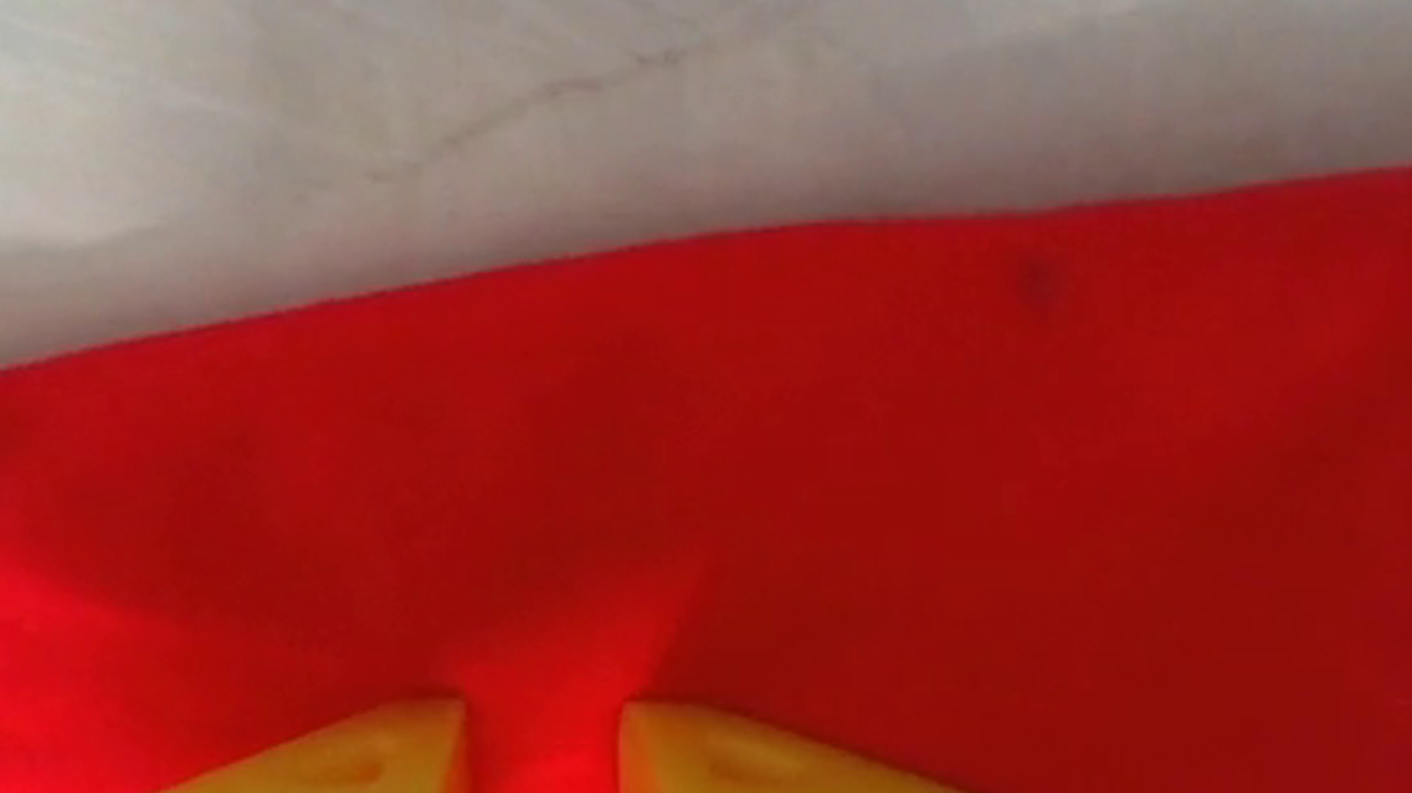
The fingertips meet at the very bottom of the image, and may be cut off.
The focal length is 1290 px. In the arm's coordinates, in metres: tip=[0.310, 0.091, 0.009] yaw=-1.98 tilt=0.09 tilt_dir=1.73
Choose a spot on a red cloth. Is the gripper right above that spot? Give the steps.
Red cloth: pixel (1158, 525)
Spot straight below the gripper: (549, 761)
Error right in the image ≈ 0.035 m
Error up in the image ≈ 0.026 m
Image right, in the arm's axes = (cos(yaw), sin(yaw)) = (cos(-1.98), sin(-1.98)) = (-0.398, -0.917)
Image up, in the arm's axes = (-sin(yaw), cos(yaw)) = (0.917, -0.398)
Move = error right × image right + error up × image up = 0.035 × (-0.398, -0.917) + 0.026 × (0.917, -0.398) = (0.010, -0.042) m
New position = tip + move = (0.310, 0.091) + (0.010, -0.042) = (0.320, 0.049) m
Length of the move = √(0.010² + (-0.042)²) = 0.043 m
Lined up (within 0.02 m)? 0.043 ≥ 0.02, so no
